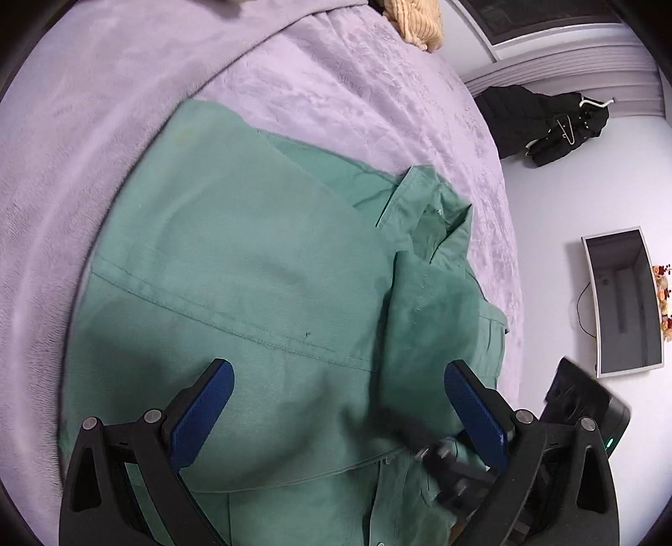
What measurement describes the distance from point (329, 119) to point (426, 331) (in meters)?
0.201

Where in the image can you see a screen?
(621, 302)

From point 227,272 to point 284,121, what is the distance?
4.90 inches

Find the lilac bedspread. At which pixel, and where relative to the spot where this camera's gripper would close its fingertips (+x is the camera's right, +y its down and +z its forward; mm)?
(319, 97), offset (-15, -209, 63)

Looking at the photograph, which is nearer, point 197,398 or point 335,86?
point 197,398

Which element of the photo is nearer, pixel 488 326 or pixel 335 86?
pixel 335 86

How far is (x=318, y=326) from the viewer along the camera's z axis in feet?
0.554

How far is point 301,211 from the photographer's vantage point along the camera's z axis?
0.573ft

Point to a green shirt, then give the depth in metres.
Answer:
(252, 268), 0.145 metres

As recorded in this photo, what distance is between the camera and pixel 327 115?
19.7 cm

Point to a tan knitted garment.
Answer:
(416, 20)

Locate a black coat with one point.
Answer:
[542,122]

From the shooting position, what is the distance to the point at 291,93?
0.566 ft

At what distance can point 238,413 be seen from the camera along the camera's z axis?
0.388ft

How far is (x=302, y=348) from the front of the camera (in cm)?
15.8

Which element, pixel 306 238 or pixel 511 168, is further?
pixel 511 168

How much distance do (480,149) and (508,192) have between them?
93.1cm

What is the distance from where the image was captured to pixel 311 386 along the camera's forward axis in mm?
155

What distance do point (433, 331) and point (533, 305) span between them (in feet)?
4.088

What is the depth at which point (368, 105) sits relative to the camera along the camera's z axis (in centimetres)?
24.1

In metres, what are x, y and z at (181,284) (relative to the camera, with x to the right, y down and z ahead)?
(-0.079, 0.000, 0.115)

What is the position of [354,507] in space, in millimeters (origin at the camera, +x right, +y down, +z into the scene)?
(15, 182, 154)
